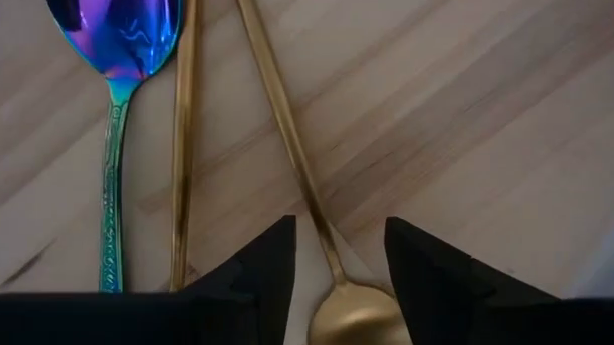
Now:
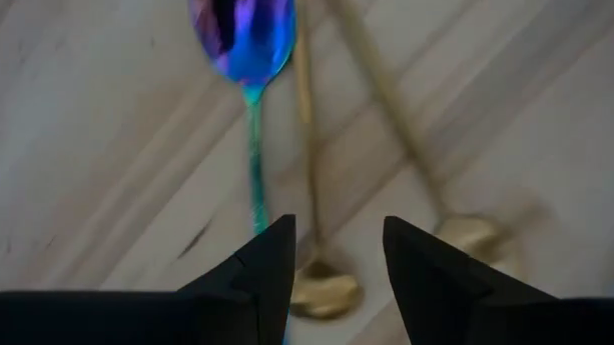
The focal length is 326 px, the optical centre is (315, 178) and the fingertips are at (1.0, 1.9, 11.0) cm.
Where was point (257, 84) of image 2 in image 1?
[130, 80]
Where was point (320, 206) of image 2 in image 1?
[187, 240]
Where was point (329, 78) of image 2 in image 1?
[222, 90]
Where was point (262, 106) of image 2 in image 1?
[133, 106]
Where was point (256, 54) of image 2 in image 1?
[129, 40]
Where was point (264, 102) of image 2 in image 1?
[137, 103]
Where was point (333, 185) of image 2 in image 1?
[206, 229]
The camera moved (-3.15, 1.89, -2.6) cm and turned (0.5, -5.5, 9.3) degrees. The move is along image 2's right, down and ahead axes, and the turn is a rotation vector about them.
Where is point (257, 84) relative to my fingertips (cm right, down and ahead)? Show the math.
Match in image 1: (130, 80)
Lens distortion: small
Without the rotation = (130, 80) rotated by (-0.5, 5.5, -9.3) degrees = (157, 115)
Shift in x = 157 - 257 = -100 px
Pixels from centre = 157 - 315 = -158 px
Depth = (focal length · move right - pixels from centre · move ahead) / shift = (326 · (-3.15) - (-158) · (-2.6)) / (-100) = (-1026.9 - 410.8) / (-100) = -1437.7 / (-100) = 14.4 cm
Right of the camera = (x - centre x) · depth / focal length = (257 - 315) · 14.4 / 326 = -2.6 cm
Down from the camera = (y - centre y) · depth / focal length = (84 - 178) · 14.4 / 326 = -4.2 cm
Offset = (right, down, depth) - fingertips = (-2.6, -4.2, 14.4) - (1.0, 1.9, 11.0) = (-3.6, -6.1, 3.4) cm
Between the fingers? no
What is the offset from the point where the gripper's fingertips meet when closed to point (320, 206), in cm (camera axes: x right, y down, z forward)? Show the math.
Match in image 1: (187, 240)
Lens distortion: small
Without the rotation = (187, 240) rotated by (-0.5, 5.5, -9.3) degrees = (233, 258)
Shift in x = 233 - 320 = -87 px
Pixels from centre = 233 - 315 = -82 px
Depth = (focal length · move right - pixels from centre · move ahead) / shift = (326 · (-3.15) - (-82) · (-2.6)) / (-87) = (-1026.9 - 213.2) / (-87) = -1240.1 / (-87) = 14.3 cm
Right of the camera = (x - centre x) · depth / focal length = (320 - 315) · 14.3 / 326 = 0.2 cm
Down from the camera = (y - centre y) · depth / focal length = (206 - 178) · 14.3 / 326 = 1.2 cm
Offset = (right, down, depth) - fingertips = (0.2, 1.2, 14.3) - (1.0, 1.9, 11.0) = (-0.8, -0.7, 3.3) cm
Between the fingers? no
